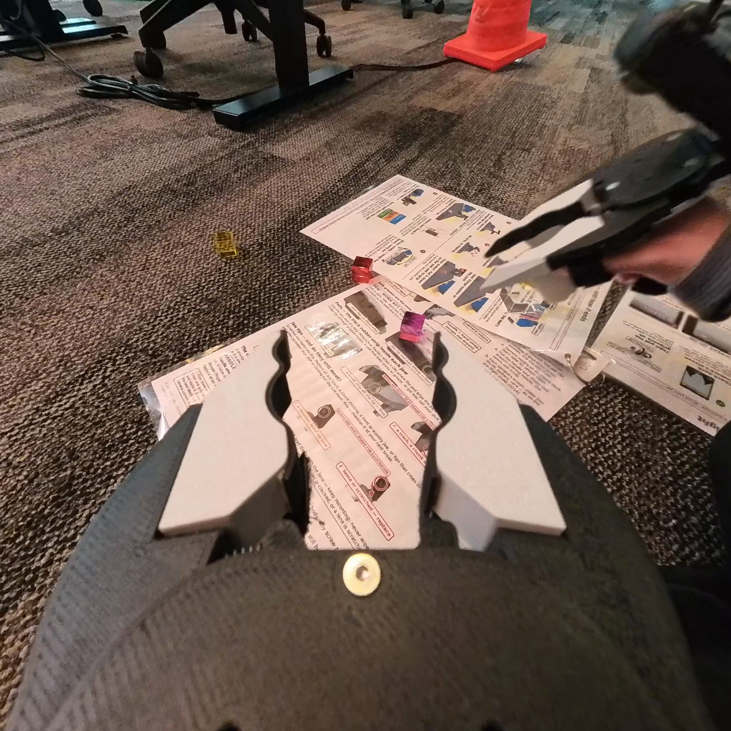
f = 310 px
Question: the spot at pixel (579,225) vs the spot at pixel (663,399), which is further away
Use a full sentence.
Answer: Measured from the camera, the farther of the spot at pixel (579,225) and the spot at pixel (663,399) is the spot at pixel (663,399).

Question: Quick check: how far is the spot at pixel (663,399) from the spot at pixel (238,203)? Use metres. Reply in plain English.
Answer: Straight-line distance, the spot at pixel (663,399) to the spot at pixel (238,203): 0.668 metres.

Question: Estimate the distance between the camera and the spot at pixel (204,475). Use metres. Use a full sentence.
Answer: The z-distance from the camera to the spot at pixel (204,475) is 0.070 metres.

